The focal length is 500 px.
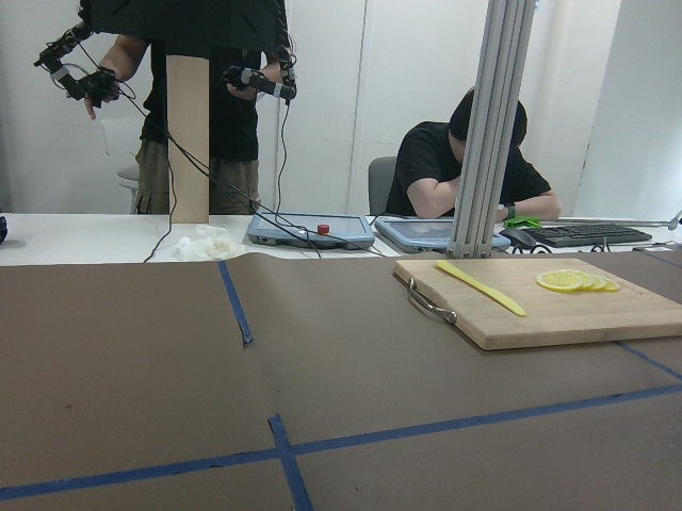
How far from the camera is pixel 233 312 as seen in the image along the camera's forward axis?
1.778 ft

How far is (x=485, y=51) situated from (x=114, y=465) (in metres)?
0.682

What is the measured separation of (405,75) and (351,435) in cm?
260.6

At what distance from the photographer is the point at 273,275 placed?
0.662 meters

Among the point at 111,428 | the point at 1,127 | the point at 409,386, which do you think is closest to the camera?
the point at 111,428

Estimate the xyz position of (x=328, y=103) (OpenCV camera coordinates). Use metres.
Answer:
(-0.067, -0.809, 2.592)

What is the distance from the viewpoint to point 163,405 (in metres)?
0.376

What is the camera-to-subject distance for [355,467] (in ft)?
1.085

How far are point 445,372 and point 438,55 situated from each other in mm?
2604

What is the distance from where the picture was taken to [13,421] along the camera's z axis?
34.3 centimetres

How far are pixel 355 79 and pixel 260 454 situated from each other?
251.0 centimetres

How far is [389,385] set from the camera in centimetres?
42.9

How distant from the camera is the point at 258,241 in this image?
1129 millimetres

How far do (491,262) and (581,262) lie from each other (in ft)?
0.544

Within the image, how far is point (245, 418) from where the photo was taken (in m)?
0.369

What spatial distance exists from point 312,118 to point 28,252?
1.845 metres

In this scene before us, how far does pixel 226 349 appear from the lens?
1.525ft

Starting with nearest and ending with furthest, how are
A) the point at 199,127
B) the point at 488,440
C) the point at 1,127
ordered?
1. the point at 488,440
2. the point at 199,127
3. the point at 1,127

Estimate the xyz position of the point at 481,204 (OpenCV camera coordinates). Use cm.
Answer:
(21.7, -8.3, 77.2)

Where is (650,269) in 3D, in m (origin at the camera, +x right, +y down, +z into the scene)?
(0.531, 0.020, 0.850)

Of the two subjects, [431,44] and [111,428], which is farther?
[431,44]

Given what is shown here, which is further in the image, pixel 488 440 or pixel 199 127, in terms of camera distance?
pixel 199 127

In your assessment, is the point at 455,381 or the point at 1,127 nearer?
the point at 455,381
